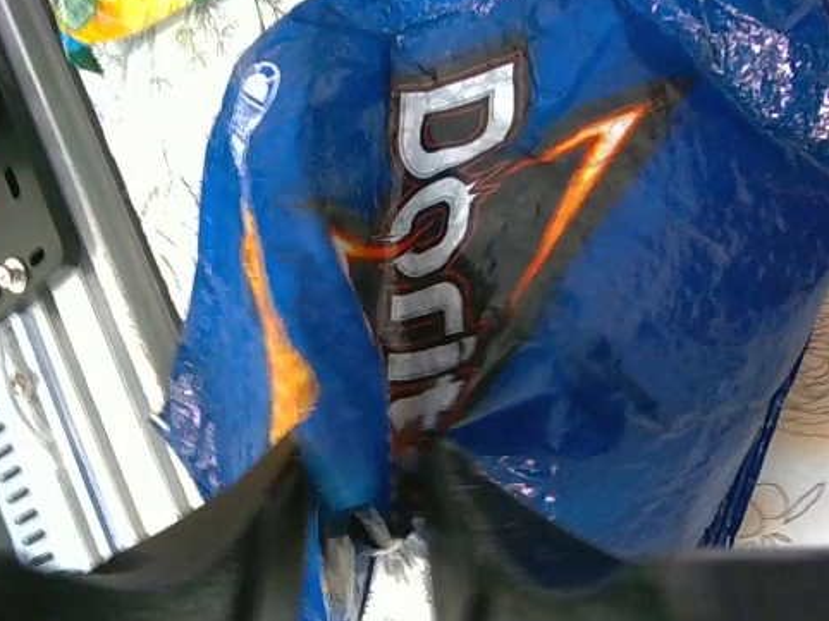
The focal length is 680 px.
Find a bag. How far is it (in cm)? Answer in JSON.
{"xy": [537, 198], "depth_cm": 13.8}
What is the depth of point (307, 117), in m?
0.134
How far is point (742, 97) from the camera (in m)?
0.132
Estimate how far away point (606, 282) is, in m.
0.134
